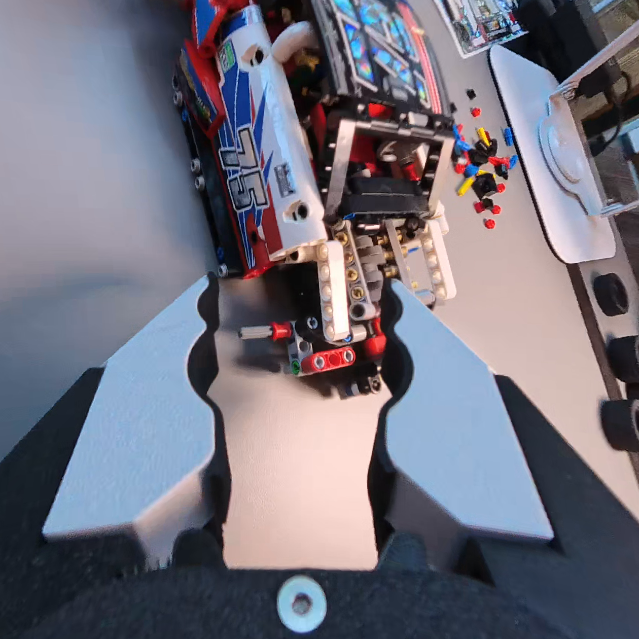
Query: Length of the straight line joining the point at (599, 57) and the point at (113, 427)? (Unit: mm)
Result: 525 millimeters
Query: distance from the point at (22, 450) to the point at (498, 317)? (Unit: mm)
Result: 295 millimeters
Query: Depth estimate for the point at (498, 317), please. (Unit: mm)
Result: 301 millimeters
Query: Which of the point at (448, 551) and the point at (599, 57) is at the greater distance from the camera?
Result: The point at (599, 57)
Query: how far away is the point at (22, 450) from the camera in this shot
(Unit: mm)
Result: 71 millimeters
